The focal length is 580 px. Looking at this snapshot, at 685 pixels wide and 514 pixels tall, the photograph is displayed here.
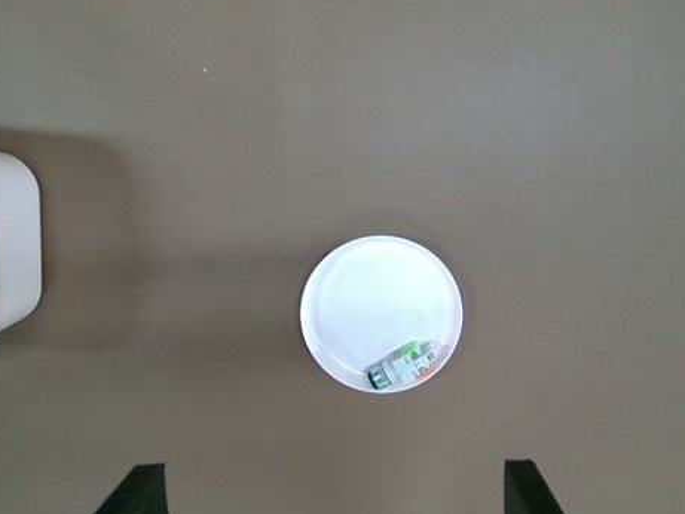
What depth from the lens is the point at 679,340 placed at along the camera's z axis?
25.55 inches

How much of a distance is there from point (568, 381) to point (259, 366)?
0.37m

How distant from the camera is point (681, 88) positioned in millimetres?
605

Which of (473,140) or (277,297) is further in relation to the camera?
(277,297)

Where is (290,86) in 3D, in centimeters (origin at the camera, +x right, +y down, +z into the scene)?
(-5.7, -18.7, 63.9)

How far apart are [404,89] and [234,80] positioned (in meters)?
0.19

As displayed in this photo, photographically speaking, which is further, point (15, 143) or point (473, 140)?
point (15, 143)

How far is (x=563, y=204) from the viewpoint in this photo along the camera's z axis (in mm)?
635

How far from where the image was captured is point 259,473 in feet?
2.35

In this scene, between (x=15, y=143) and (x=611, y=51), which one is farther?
(x=15, y=143)

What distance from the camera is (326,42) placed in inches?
24.72

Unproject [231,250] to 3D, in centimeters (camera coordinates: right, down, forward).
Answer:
(-12.8, -0.8, 67.4)

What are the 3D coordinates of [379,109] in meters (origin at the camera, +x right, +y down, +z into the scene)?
(0.041, -0.163, 0.635)

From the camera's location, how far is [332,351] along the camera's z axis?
0.68 m

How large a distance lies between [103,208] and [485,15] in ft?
1.57

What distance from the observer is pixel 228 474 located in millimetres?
721

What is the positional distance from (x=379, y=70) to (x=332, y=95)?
5.9 cm

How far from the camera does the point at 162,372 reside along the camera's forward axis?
0.70 metres

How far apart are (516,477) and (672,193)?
1.952ft

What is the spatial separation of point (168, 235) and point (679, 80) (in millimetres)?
596

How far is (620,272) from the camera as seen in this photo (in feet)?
2.11
